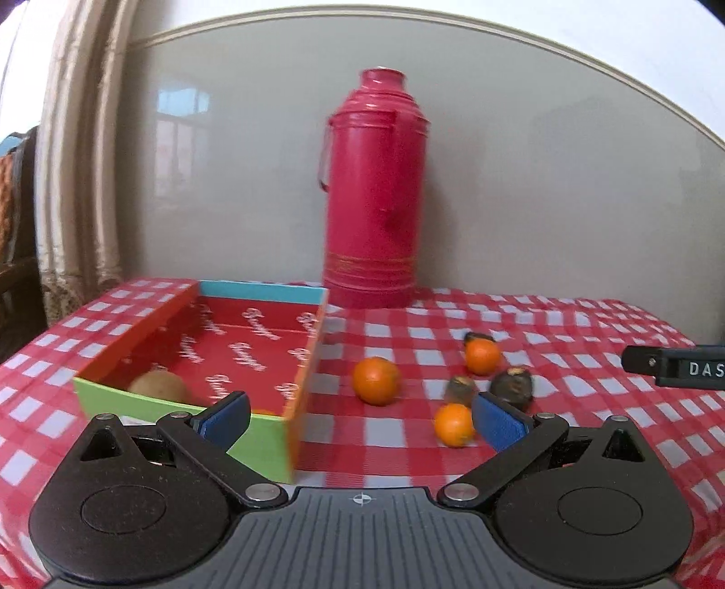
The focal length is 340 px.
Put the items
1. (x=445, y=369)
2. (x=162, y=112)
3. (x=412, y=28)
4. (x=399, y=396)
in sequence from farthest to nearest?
(x=162, y=112)
(x=412, y=28)
(x=445, y=369)
(x=399, y=396)

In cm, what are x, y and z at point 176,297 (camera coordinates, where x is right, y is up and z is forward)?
(-20.4, 1.7, 33.3)

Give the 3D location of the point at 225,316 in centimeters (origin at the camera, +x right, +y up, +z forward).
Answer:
(-17.1, -0.3, 40.1)

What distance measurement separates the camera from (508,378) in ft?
0.928

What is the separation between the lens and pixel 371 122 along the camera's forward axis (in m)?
0.397

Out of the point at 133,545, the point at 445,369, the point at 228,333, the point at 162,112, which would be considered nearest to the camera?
the point at 133,545

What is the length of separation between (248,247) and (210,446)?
58.8 cm

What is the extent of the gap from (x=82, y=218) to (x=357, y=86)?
0.596 metres

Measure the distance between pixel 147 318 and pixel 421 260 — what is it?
0.475 metres

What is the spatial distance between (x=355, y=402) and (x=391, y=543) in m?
0.246

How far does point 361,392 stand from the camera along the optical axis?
279 mm

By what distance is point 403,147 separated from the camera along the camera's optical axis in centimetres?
37.4

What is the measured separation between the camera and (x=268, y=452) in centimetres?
18.2

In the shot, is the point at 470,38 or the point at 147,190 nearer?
the point at 470,38

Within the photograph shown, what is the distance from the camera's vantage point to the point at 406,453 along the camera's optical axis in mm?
231

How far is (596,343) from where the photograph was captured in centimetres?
41.5

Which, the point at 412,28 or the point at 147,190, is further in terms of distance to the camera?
the point at 147,190

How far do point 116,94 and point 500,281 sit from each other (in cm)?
87.9

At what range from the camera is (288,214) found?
1.945 feet

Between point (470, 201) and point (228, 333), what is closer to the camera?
point (228, 333)

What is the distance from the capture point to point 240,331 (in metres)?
0.391

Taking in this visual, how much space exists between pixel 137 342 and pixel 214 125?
18.78 inches

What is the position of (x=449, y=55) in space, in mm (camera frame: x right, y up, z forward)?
(163, 480, 481)
